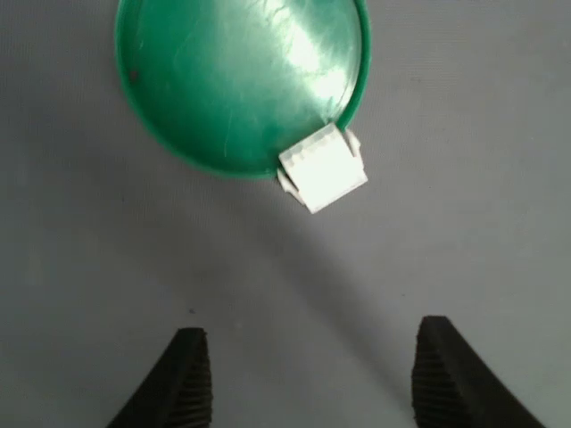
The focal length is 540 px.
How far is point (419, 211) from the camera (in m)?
0.211
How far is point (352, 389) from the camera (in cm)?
22.8
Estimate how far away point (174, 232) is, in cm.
20.4
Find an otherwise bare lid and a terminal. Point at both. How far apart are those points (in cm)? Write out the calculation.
Otherwise bare lid: pixel (233, 79), depth ≈ 18.9 cm
Terminal: pixel (323, 168), depth ≈ 18.3 cm
Difference in the image plane ≈ 4.4 cm
Depth difference = 18.9 − 18.3 = 0.6 cm
Distance = √(difference in the image plane² + depth difference²) = √(4.4² + 0.6²) = 4.4 cm
